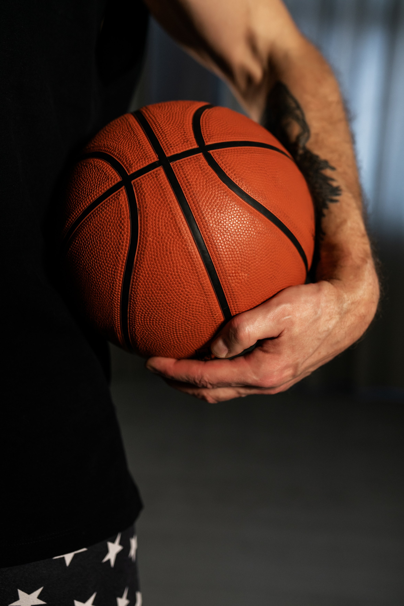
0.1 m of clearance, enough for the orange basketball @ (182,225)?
No
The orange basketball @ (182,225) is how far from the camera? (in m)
0.672 m
